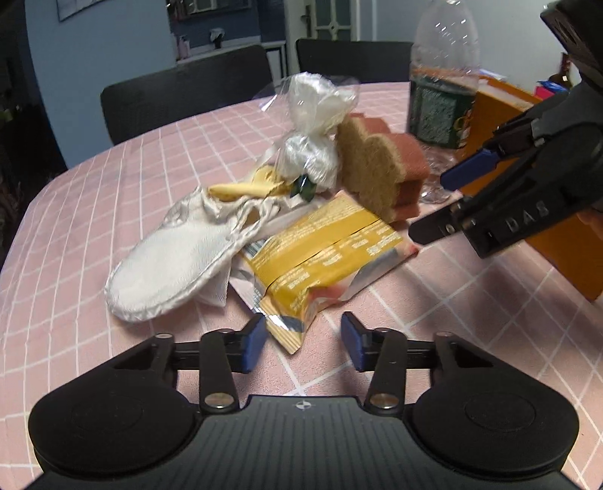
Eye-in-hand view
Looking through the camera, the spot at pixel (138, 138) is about 45.0 centimetres away.
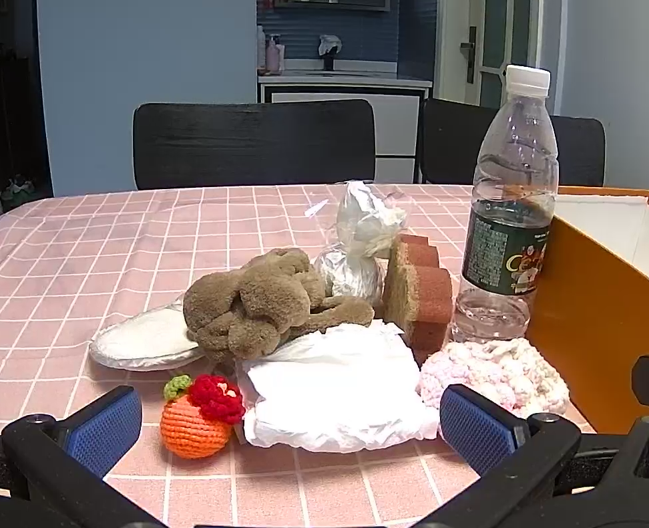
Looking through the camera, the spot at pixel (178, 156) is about 76.2 centimetres away.
